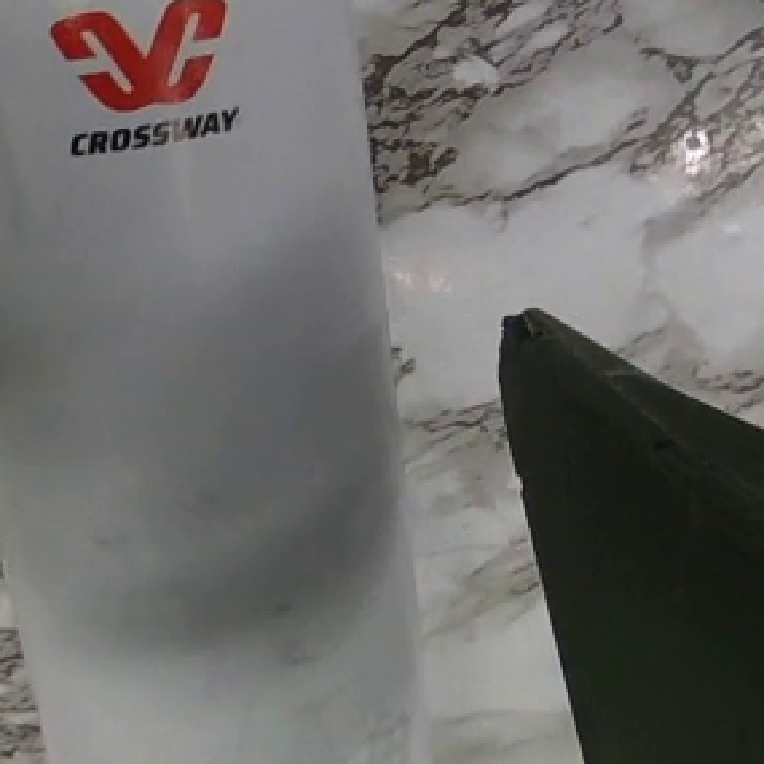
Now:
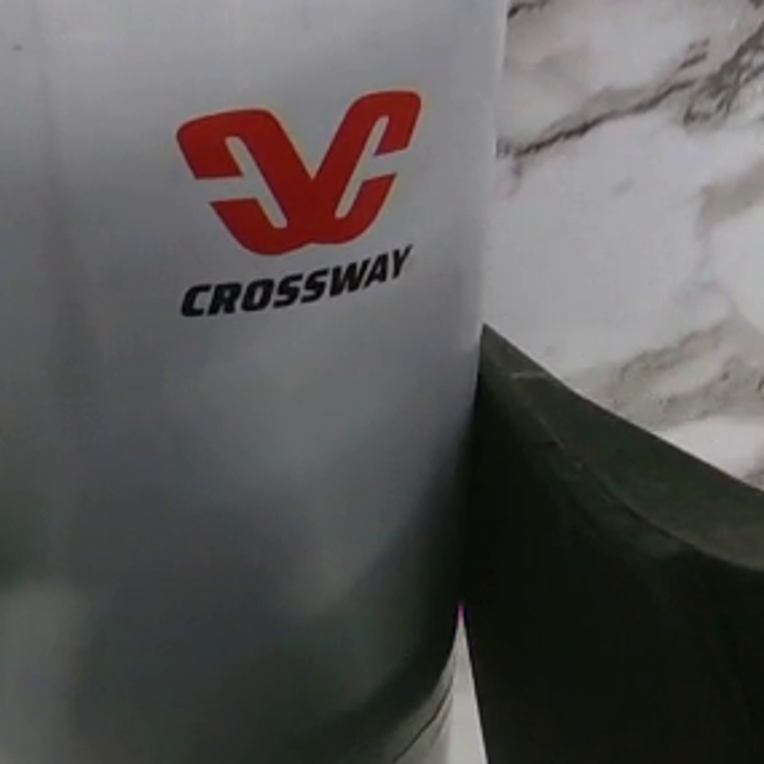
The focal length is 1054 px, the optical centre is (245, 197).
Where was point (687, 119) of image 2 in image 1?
[633, 169]
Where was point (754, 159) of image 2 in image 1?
[683, 198]
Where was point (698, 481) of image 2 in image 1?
on the gripper
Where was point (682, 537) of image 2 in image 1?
on the gripper
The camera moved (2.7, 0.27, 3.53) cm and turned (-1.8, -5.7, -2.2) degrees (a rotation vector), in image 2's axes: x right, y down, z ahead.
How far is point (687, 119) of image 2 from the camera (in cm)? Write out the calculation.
Match in image 1: (633, 169)
Lens distortion: small
Corrected for the turn = (633, 169) rotated by (1.8, 5.7, 2.2) degrees = (759, 152)
Disparity in x = 759 - 687 = 72 px
Pixels from centre = 759 - 245 = 514 px
Depth = (focal length × move right - pixels from centre × move ahead) / disparity = (1054 × 2.7 - 514 × 3.53) / 72 = (2845.8 - 1814.42) / 72 = 1031.38 / 72 = 14.3 cm
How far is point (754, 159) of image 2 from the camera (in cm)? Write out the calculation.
Match in image 1: (683, 198)
Lens distortion: small
Corrected for the turn = (683, 198) rotated by (1.8, 5.7, 2.2) degrees = (812, 184)
Disparity in x = 812 - 754 = 58 px
Pixels from centre = 812 - 245 = 567 px
Depth = (focal length × move right - pixels from centre × move ahead) / disparity = (1054 × 2.7 - 567 × 3.53) / 58 = (2845.8 - 2001.51) / 58 = 844.29 / 58 = 14.6 cm
